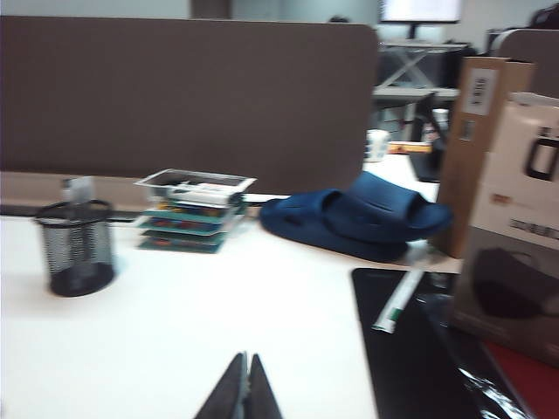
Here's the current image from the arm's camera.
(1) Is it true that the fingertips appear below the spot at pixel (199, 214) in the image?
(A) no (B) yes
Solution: (B)
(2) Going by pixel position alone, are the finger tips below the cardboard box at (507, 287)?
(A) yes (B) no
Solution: (A)
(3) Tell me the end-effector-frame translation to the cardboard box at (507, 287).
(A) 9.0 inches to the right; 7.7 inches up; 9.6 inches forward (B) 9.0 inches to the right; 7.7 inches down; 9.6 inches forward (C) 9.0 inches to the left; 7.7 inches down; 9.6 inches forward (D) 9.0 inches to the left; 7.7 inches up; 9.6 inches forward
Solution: (B)
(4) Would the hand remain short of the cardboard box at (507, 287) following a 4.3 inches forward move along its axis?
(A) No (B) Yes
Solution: (B)
